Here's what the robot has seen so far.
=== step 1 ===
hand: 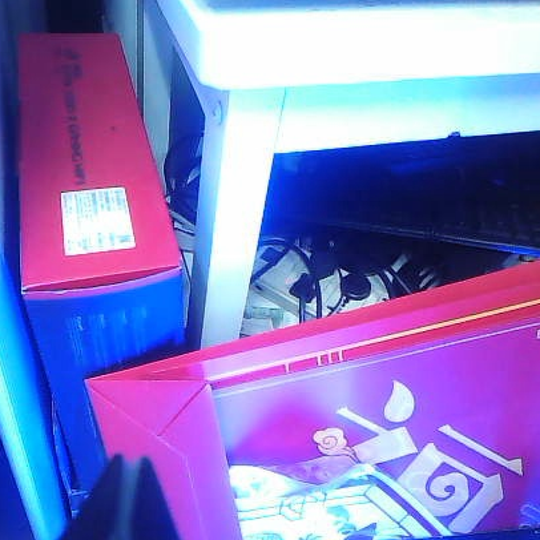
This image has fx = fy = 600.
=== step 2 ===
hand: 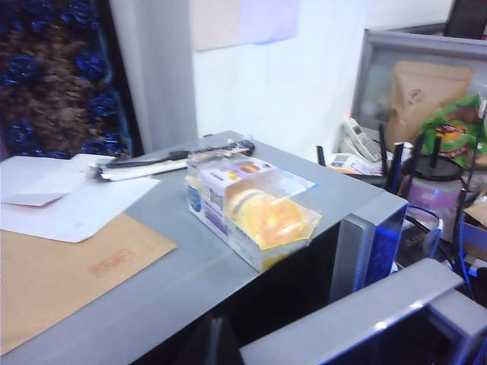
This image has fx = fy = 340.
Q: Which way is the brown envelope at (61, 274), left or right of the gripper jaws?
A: left
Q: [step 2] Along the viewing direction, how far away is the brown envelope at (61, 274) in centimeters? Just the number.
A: 28.0
